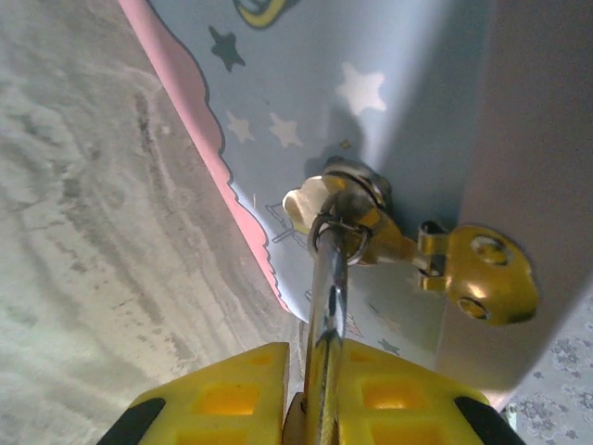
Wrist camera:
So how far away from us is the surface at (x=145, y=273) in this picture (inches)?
3.3 inches
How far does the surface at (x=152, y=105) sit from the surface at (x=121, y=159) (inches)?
0.5 inches
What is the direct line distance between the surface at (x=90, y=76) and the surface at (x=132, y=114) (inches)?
0.4 inches
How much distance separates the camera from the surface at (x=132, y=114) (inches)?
2.7 inches
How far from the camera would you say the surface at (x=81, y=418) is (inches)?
3.3 inches
